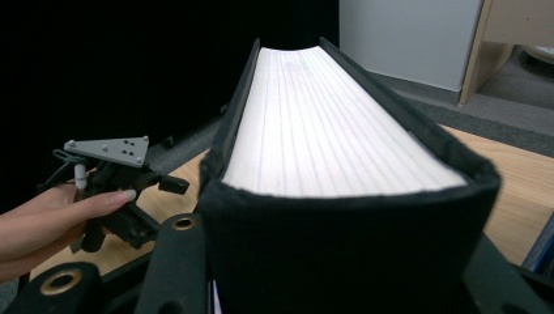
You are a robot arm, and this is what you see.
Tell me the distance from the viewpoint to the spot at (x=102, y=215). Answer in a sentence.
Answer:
The camera's distance to the spot at (x=102, y=215) comes out to 11.8 inches.
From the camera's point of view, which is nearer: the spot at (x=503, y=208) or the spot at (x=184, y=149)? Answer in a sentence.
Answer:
In the comparison between the spot at (x=503, y=208) and the spot at (x=184, y=149), the closer to the camera is the spot at (x=503, y=208).
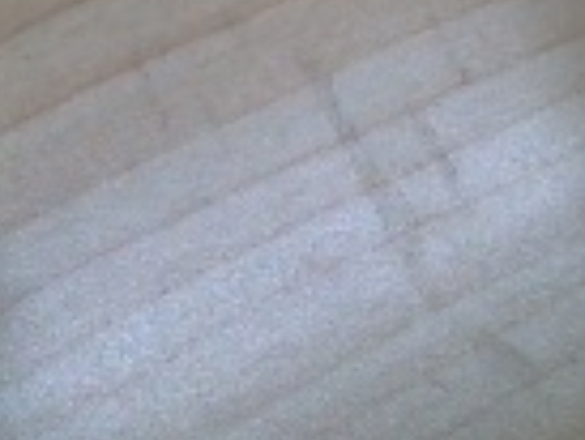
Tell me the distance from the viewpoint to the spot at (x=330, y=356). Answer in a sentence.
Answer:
The camera's distance to the spot at (x=330, y=356) comes out to 4.0 inches.
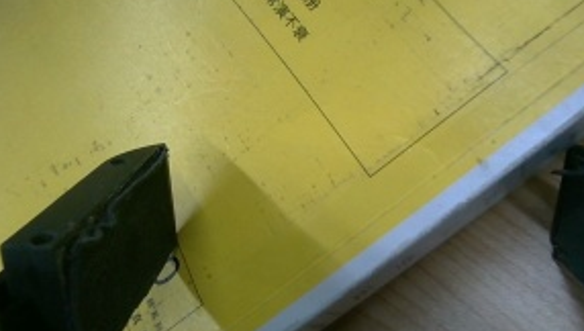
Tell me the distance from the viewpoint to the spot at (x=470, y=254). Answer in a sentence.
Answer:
The camera's distance to the spot at (x=470, y=254) comes out to 4.1 inches.
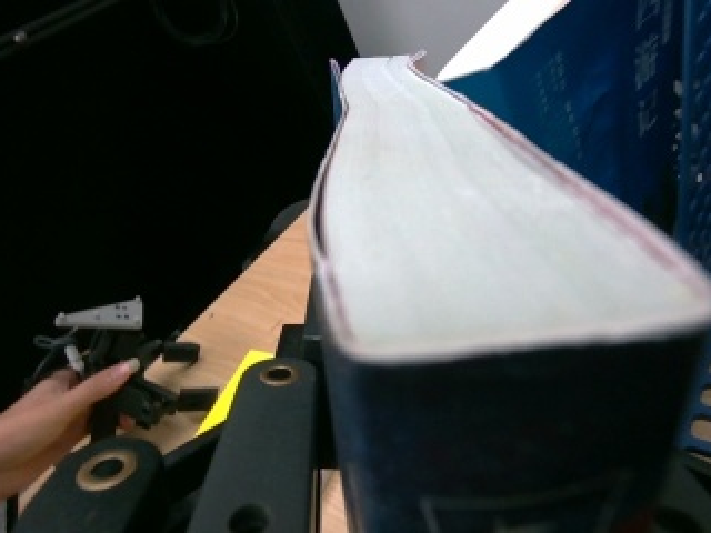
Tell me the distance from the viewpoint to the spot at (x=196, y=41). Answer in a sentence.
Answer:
The camera's distance to the spot at (x=196, y=41) comes out to 58.8 inches.
